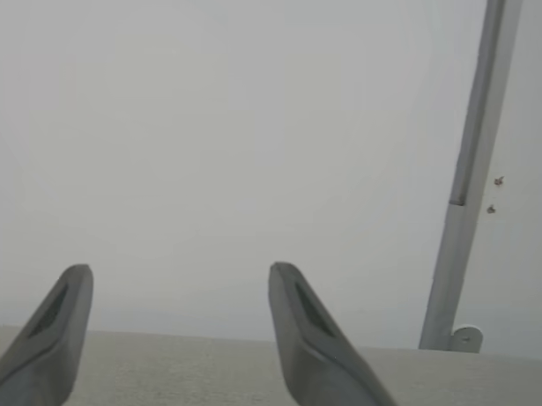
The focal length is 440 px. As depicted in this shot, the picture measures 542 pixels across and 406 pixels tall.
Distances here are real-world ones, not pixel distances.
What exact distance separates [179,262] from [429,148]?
326 millimetres

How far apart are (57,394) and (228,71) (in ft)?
1.501

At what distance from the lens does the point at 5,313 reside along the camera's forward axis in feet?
1.833

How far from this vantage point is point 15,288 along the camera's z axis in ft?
1.800

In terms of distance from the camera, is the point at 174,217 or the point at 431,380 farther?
the point at 174,217

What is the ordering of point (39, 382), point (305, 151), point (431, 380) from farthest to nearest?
point (305, 151), point (431, 380), point (39, 382)

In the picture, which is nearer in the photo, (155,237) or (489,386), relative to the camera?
(489,386)

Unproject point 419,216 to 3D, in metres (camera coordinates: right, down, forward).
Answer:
(0.173, 0.016, 0.574)

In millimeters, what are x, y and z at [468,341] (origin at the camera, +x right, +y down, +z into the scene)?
(261, 187, 657)

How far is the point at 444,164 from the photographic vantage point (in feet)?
1.804

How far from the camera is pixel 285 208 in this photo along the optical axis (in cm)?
55.0

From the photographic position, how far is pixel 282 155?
0.529 meters

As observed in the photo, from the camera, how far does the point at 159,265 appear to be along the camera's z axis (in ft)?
1.831

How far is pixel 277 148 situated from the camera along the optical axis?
525 mm

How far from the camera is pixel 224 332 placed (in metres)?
0.597

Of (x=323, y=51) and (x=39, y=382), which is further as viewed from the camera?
(x=323, y=51)

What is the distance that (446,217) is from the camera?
1.939 ft

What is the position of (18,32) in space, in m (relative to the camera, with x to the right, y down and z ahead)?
(-0.288, -0.200, 0.452)

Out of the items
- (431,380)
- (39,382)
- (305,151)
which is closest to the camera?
(39,382)

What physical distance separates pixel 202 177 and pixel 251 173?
59 mm

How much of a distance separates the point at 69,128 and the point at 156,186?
5.06 inches

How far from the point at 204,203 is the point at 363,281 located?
0.748 feet

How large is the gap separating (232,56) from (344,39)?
12.1 centimetres
